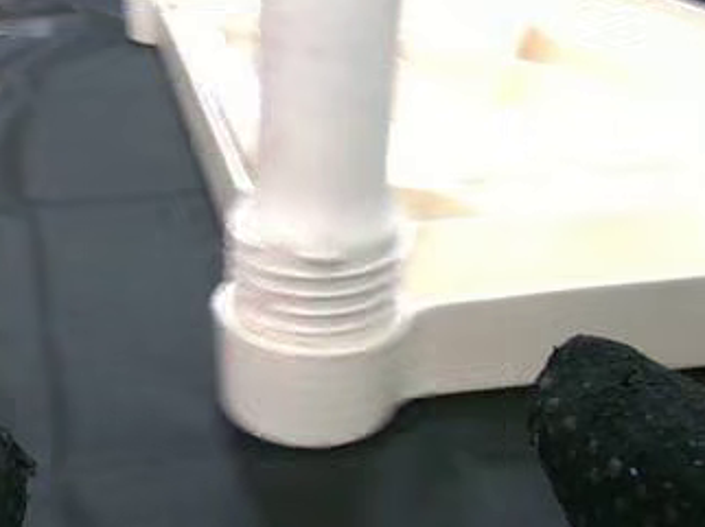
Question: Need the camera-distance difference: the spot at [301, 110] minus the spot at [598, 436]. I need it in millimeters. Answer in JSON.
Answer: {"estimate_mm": 123}

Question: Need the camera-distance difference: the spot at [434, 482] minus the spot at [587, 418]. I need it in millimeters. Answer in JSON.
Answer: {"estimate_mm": 142}

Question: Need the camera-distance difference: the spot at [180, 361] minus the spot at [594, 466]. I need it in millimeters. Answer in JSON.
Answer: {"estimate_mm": 189}

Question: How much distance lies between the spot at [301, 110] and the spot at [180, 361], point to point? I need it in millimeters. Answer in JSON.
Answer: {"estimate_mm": 103}

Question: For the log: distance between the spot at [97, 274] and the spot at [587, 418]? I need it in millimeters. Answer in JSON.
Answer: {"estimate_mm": 264}

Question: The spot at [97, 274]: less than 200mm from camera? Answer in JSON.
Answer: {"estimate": false}

